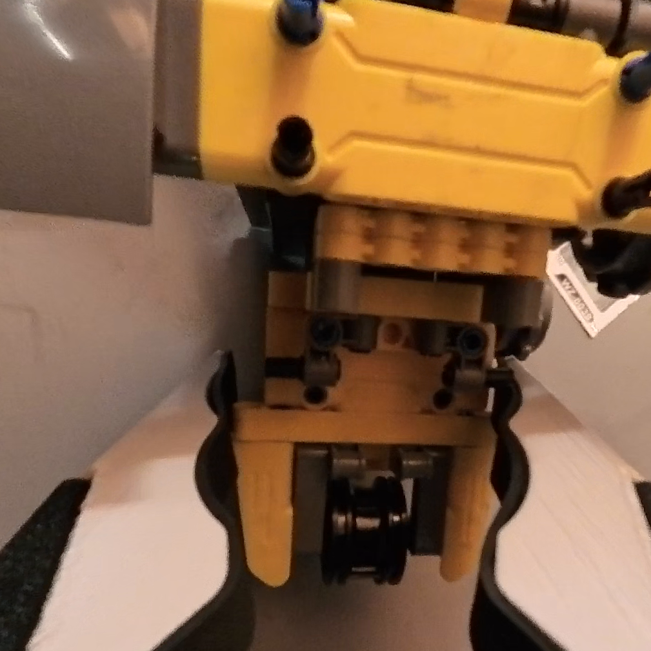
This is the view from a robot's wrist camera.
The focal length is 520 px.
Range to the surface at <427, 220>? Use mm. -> 91
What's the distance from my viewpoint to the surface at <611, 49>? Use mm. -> 89
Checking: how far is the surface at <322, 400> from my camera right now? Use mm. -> 115
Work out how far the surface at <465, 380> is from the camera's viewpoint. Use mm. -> 112
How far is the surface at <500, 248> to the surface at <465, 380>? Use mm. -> 32
